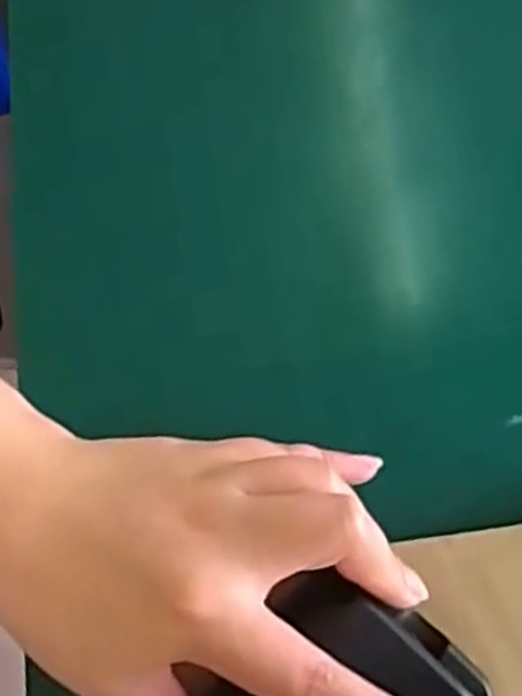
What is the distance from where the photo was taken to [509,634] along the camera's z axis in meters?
0.29

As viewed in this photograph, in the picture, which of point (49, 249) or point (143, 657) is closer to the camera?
point (143, 657)

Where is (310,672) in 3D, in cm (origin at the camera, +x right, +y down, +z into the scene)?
(1.3, 9.0, 24.0)

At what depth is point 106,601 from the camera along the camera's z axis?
24.4cm

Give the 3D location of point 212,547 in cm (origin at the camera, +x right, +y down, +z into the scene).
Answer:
(-1.5, 5.7, 24.5)

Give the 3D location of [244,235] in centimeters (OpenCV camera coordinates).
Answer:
(-1.4, -8.2, 60.6)

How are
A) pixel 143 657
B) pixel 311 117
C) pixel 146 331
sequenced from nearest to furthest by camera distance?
pixel 143 657, pixel 311 117, pixel 146 331

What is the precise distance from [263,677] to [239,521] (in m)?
0.04

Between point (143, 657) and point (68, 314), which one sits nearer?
point (143, 657)

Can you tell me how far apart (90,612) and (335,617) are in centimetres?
7.6

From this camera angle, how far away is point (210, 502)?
0.831 ft

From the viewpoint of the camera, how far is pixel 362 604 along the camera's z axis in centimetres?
26.7

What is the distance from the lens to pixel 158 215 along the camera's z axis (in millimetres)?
584

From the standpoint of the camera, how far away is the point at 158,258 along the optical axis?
60.0 cm

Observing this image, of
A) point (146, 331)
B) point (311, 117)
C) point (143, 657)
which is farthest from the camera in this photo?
point (146, 331)

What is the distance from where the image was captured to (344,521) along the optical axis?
246mm

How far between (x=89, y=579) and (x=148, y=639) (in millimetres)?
24

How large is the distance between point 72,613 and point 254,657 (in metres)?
0.06

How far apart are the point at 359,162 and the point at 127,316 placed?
0.20m

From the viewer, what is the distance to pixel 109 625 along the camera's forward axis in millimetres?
247

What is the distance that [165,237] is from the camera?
592mm

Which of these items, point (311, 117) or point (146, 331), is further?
point (146, 331)

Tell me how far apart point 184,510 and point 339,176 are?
0.40 metres
